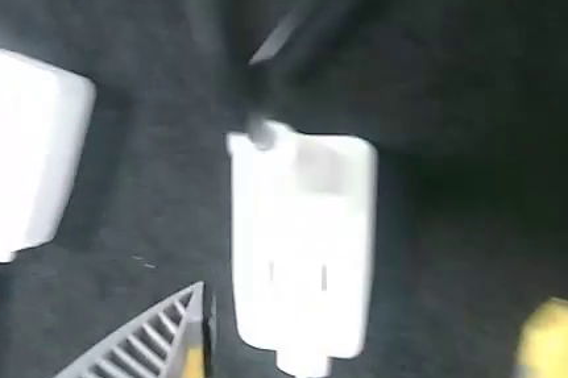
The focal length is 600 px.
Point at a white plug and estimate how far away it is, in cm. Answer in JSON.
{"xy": [302, 246], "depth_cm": 13.6}
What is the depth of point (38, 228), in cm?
16.2
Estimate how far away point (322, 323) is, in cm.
13.8
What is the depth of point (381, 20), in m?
0.146
